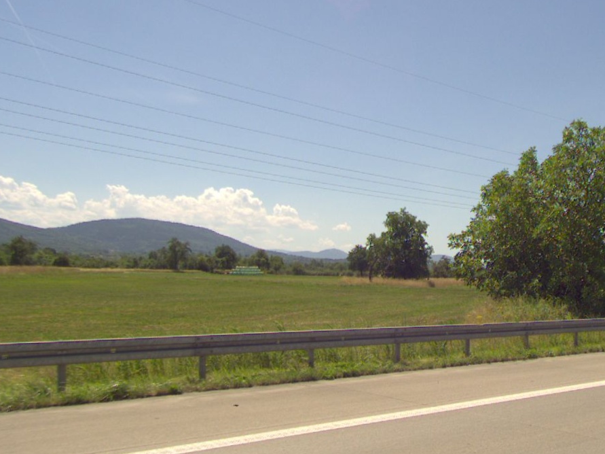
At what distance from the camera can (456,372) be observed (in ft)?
36.9

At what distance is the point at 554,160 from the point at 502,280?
679 cm

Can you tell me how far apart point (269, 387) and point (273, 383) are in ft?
1.17

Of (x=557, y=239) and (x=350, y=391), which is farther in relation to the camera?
(x=557, y=239)

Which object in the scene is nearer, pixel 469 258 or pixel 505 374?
pixel 505 374

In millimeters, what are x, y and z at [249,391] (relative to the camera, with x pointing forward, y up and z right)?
(9538, -2224, -726)

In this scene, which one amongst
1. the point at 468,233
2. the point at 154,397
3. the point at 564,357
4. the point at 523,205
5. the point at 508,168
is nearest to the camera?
the point at 154,397

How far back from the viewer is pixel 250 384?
10.2m

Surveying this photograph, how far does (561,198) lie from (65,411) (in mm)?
30931

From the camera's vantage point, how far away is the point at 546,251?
37.3 meters

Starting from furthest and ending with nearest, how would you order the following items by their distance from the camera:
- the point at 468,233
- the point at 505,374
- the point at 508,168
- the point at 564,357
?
the point at 508,168 → the point at 468,233 → the point at 564,357 → the point at 505,374

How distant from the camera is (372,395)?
897 centimetres

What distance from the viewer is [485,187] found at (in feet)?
129

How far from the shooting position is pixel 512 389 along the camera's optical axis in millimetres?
9328

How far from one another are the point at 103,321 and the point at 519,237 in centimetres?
2094

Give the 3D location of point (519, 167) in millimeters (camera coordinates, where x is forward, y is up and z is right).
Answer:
(36396, 3184, 11998)

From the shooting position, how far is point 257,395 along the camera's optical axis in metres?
9.15

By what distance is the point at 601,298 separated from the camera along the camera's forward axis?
28662mm

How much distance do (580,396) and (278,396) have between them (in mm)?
4125

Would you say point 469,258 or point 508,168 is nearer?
point 469,258

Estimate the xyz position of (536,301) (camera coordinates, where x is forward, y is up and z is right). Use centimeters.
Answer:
(3034, -330, 1101)

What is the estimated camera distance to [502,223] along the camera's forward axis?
116 feet

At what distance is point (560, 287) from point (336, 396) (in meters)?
27.9
